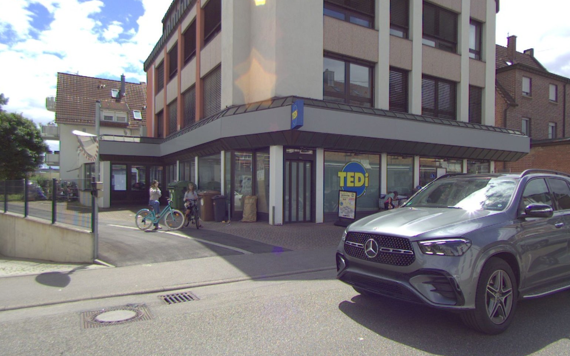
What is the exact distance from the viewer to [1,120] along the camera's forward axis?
38.1m

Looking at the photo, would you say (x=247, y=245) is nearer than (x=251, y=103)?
Yes

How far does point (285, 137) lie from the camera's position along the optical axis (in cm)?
1146

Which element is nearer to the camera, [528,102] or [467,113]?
[467,113]

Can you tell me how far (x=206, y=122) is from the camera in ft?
45.9

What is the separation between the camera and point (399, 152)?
48.6 feet

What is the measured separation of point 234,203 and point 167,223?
301 cm

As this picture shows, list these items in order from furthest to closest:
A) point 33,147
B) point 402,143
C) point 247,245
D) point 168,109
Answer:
1. point 33,147
2. point 168,109
3. point 402,143
4. point 247,245

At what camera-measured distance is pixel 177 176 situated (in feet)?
63.5

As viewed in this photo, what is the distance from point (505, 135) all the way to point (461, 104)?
93.8 inches

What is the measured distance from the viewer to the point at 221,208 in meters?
13.0

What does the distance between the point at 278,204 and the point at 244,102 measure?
3.54 meters

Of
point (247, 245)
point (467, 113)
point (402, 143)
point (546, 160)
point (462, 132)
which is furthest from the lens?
point (546, 160)

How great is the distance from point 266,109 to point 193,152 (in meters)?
6.45

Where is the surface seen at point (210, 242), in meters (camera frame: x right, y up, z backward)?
(-1.81, -1.49, -8.70)

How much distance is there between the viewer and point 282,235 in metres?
9.93

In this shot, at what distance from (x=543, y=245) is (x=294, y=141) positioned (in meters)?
7.86

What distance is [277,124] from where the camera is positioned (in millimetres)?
11259

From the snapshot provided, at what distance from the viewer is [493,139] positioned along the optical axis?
1670cm

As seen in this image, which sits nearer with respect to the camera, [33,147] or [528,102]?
[528,102]

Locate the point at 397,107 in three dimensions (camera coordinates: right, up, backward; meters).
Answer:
(4.67, 2.80, -15.37)

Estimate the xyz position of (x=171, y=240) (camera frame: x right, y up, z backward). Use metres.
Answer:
(-2.67, -1.41, -8.47)

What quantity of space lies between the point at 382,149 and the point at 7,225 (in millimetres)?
13297
